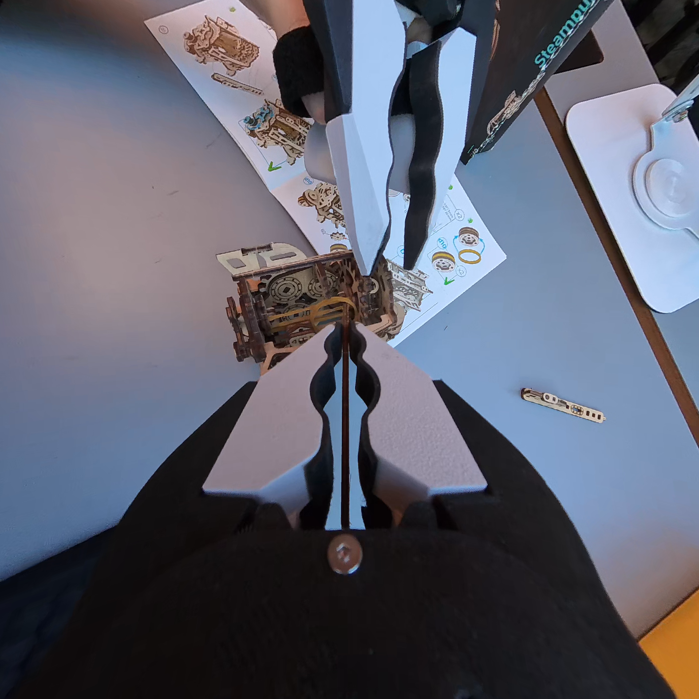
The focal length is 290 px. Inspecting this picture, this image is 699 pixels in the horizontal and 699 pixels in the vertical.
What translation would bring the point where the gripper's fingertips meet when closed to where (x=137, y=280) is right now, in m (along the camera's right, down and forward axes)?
(-0.141, -0.033, 0.044)

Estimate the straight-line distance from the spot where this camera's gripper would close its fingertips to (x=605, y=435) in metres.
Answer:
0.268

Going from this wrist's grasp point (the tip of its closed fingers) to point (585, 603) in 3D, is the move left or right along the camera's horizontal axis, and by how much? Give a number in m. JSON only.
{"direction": "right", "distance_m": 0.040}

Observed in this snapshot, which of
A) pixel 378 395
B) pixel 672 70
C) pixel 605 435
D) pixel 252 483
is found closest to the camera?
pixel 252 483

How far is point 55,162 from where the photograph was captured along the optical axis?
0.641ft

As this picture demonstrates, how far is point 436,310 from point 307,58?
0.174m

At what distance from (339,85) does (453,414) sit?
0.385 ft

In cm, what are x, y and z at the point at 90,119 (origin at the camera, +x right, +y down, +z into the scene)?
(-17.9, -15.9, 20.3)

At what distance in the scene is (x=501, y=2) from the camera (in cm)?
18.1

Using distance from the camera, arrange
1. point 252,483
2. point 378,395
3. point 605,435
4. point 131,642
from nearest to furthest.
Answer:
1. point 131,642
2. point 252,483
3. point 378,395
4. point 605,435

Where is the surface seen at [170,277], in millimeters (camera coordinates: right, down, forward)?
(-123, -49, 202)

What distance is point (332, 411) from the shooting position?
215mm

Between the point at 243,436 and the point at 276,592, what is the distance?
3.8 cm

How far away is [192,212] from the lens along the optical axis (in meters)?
0.210

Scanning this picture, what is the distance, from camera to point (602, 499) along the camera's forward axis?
0.824ft

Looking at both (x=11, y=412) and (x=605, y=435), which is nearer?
(x=11, y=412)

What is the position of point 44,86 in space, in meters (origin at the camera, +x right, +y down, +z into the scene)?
(-0.207, -0.179, 0.199)

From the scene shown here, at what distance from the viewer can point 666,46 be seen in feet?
3.876

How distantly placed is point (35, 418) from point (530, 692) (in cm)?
25.4

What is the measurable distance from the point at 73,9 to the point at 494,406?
0.429 meters

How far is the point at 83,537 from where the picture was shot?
0.575 feet

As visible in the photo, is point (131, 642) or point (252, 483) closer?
point (131, 642)

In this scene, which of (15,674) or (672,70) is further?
(672,70)

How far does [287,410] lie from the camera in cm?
8.4

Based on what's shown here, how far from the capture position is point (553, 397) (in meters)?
0.239

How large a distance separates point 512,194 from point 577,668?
31.8cm

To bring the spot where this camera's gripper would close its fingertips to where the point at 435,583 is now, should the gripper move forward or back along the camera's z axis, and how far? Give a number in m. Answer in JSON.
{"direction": "back", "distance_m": 0.107}
